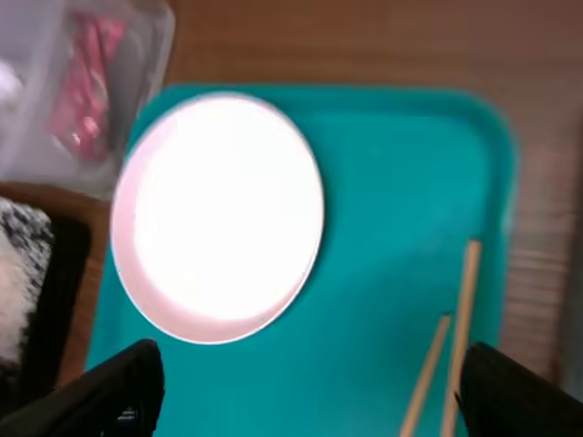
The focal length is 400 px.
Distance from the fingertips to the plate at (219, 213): 22 centimetres.
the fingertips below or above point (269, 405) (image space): Above.
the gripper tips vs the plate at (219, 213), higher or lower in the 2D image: Lower.
